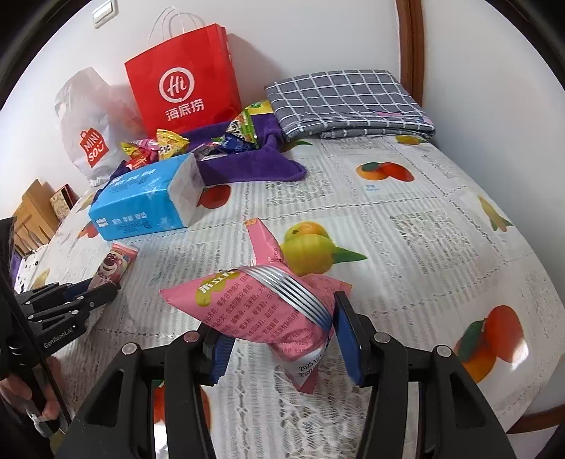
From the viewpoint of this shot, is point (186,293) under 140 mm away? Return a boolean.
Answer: true
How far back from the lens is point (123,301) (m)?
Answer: 0.166 m
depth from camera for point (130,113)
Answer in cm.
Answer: 37.6 cm
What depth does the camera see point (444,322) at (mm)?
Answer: 121 mm
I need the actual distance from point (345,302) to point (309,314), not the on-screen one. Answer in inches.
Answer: 0.9 in
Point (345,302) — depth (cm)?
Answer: 9.8 cm
